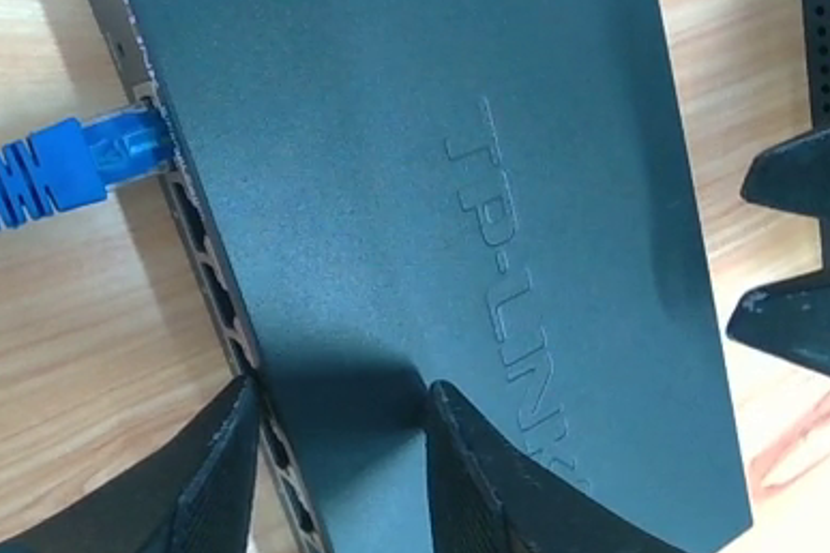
[INFO] fingertip-to-switch at (397, 129) lateral offset (mm; positive means right): +10
[INFO] the switch at (397, 129) along-axis offset from fingertips (mm): 30
